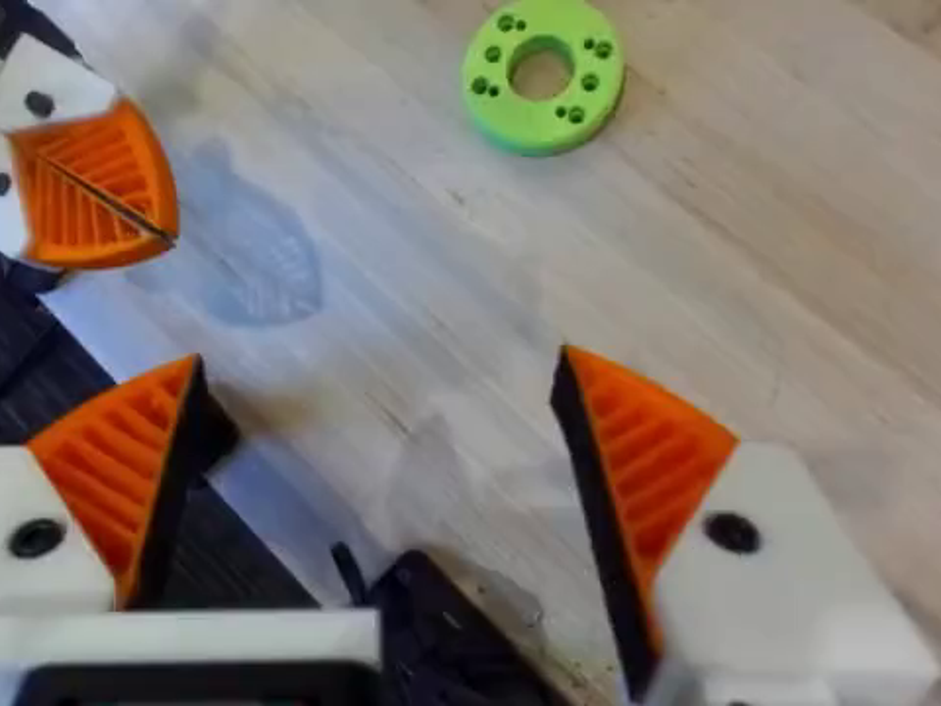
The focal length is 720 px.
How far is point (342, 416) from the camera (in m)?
0.443
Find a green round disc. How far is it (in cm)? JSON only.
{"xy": [545, 126], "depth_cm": 40.1}
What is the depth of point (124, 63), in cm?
49.7
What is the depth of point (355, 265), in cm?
44.5
